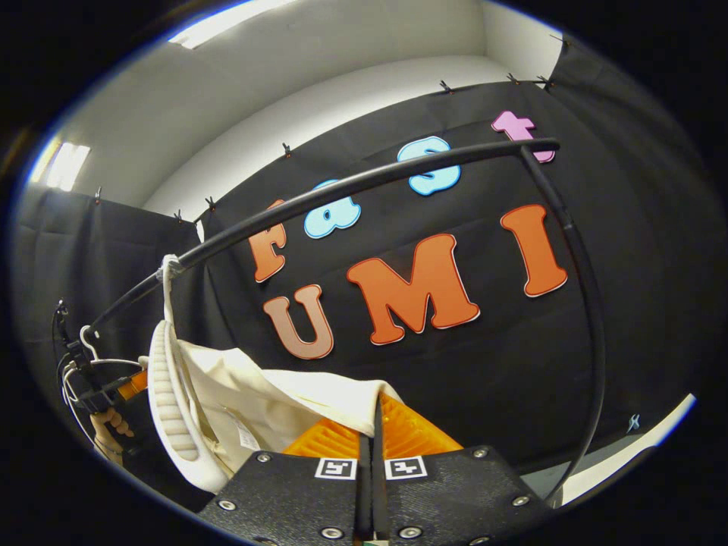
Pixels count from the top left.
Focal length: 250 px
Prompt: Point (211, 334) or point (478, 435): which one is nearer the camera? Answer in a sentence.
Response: Looking at point (211, 334) and point (478, 435), the camera sits closer to point (478, 435).

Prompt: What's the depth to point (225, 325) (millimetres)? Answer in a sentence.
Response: Measured from the camera, point (225, 325) is 1071 mm away.

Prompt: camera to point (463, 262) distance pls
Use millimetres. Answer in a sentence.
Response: Point (463, 262) sits 719 mm from the camera.

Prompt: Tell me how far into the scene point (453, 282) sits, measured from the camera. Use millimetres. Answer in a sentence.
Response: From the lens, point (453, 282) is about 721 mm away.

